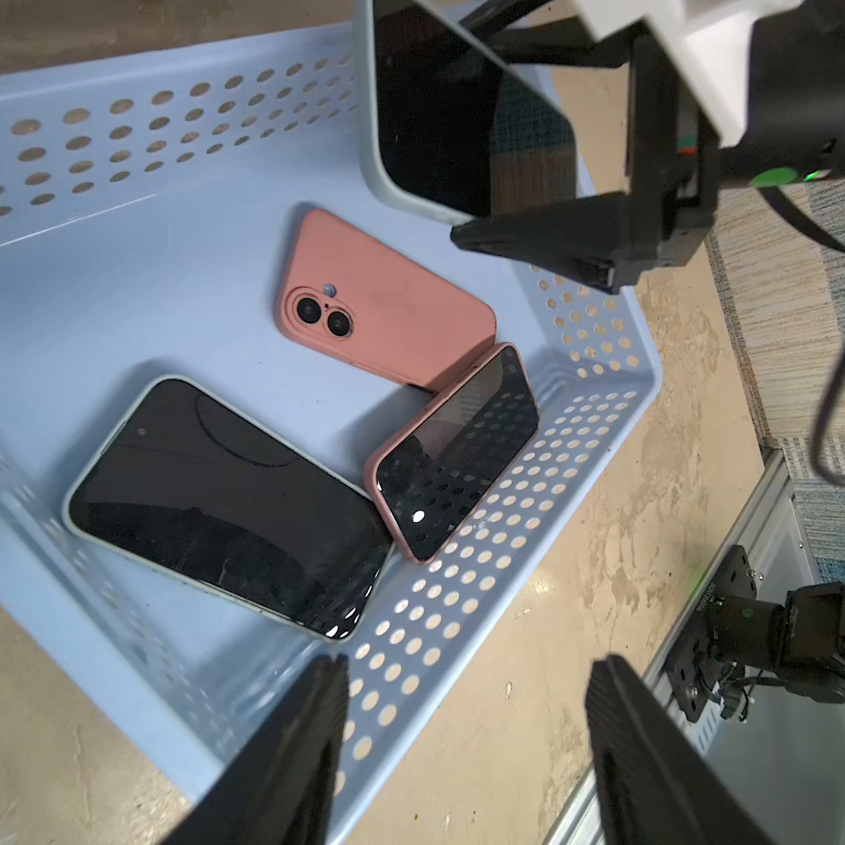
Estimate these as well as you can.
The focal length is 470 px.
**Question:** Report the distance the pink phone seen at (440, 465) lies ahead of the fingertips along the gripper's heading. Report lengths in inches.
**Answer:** Something like 7.1 inches.

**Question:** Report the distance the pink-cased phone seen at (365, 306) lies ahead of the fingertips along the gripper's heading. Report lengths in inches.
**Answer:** Something like 8.2 inches.

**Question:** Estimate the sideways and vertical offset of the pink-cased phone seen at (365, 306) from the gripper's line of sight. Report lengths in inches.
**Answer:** Slide 2.5 inches to the left and 0.6 inches up.

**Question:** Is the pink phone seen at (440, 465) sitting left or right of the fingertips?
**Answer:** For the pink phone seen at (440, 465), it's left.

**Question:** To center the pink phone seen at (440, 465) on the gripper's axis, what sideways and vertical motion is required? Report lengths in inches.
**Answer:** The alignment correction needed for the pink phone seen at (440, 465) in the gripper's own frame is 0.8 inches to the left and 2.7 inches down.

